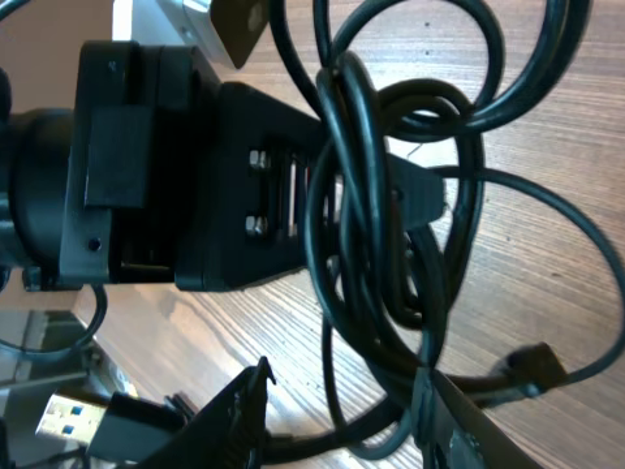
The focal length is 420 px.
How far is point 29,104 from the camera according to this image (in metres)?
0.724

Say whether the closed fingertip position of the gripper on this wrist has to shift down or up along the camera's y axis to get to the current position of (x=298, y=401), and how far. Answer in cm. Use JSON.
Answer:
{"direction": "down", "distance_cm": 15.0}

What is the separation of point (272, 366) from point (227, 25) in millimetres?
414

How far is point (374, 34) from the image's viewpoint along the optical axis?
44.5 centimetres

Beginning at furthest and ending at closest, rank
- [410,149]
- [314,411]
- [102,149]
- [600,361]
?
[314,411] > [410,149] > [600,361] > [102,149]

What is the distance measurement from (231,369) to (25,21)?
2.056ft

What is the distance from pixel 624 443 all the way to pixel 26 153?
371 millimetres

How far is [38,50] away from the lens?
711mm

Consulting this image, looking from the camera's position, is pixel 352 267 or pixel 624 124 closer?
pixel 352 267

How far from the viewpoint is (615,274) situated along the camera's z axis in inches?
11.16

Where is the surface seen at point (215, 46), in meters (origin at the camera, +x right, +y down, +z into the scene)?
(-0.036, -0.071, 0.161)

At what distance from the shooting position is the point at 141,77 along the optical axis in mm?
117

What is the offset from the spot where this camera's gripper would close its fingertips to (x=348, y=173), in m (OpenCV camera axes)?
(0.002, -0.051, 0.016)

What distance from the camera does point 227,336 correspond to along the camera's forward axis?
559 mm

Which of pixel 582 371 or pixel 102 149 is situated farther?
pixel 582 371

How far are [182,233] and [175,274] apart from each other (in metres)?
0.012

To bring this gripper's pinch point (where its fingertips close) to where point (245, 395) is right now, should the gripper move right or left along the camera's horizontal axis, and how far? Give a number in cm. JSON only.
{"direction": "left", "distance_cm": 1.9}

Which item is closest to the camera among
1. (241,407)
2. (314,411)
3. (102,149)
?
(241,407)

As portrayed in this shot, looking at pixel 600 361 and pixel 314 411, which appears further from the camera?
pixel 314 411

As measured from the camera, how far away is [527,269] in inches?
12.72

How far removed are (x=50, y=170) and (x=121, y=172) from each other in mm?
38

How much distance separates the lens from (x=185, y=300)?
629 millimetres

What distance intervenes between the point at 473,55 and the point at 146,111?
0.344m

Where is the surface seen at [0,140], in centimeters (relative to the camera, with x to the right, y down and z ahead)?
(-9.8, -3.0, 14.0)

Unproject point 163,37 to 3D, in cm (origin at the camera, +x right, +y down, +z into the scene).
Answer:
(-5.7, -7.6, 16.6)

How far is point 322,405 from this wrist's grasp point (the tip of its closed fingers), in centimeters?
38.1

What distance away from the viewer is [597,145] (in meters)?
0.298
